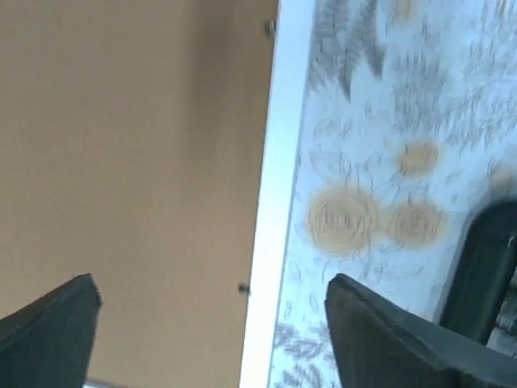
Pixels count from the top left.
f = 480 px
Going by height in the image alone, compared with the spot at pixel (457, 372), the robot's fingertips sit higher.
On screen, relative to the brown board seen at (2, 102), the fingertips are lower.
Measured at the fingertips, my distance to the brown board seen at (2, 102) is 9.1 in.
